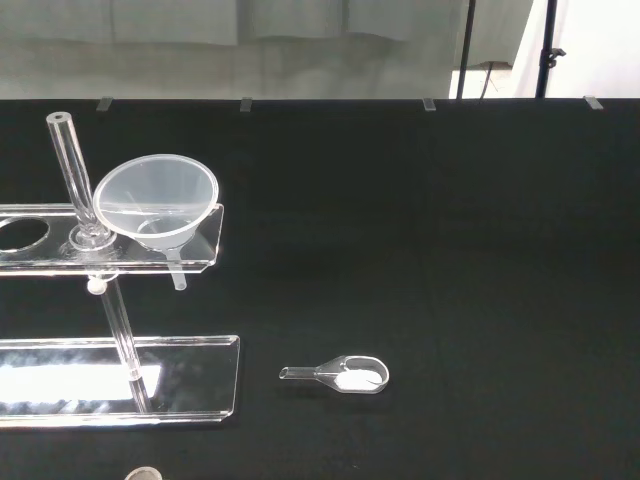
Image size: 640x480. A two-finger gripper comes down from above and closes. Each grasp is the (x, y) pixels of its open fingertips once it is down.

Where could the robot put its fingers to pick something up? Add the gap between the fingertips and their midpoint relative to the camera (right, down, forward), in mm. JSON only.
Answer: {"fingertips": [[307, 369], [395, 379]], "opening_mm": 87, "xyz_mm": [28, 131, 601]}

